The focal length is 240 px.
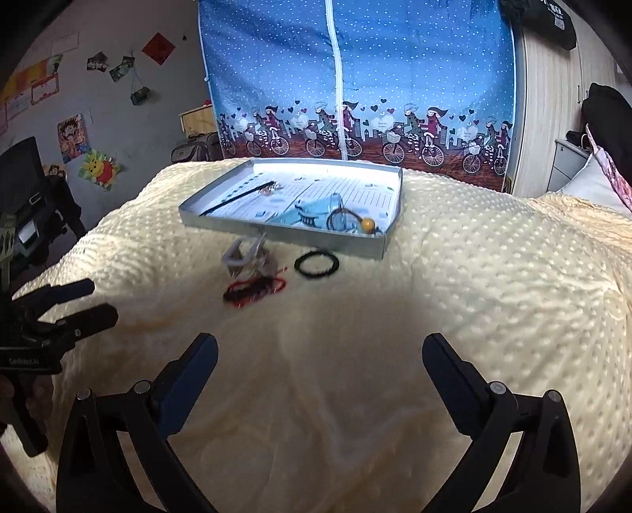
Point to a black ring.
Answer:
(316,266)

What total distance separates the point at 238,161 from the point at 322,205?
40.6cm

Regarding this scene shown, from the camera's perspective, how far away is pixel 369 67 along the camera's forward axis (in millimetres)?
725

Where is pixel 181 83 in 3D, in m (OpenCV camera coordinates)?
(-1.478, -1.990, 1.750)

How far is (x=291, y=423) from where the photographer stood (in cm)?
13.6

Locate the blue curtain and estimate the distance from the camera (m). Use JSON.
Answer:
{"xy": [356, 79], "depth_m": 0.775}

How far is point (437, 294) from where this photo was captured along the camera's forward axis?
0.227 m

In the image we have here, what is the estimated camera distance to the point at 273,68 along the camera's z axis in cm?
84.6

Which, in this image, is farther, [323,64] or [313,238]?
[323,64]

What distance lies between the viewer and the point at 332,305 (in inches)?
8.98

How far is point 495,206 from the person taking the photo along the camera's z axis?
0.310 m

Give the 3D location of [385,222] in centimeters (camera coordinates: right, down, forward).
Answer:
(9.9, -6.3, 34.0)

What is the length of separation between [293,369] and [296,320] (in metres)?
0.052

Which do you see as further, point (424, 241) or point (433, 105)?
point (433, 105)

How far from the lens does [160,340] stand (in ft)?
0.577

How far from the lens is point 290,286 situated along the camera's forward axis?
257mm

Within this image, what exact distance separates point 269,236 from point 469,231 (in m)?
0.273
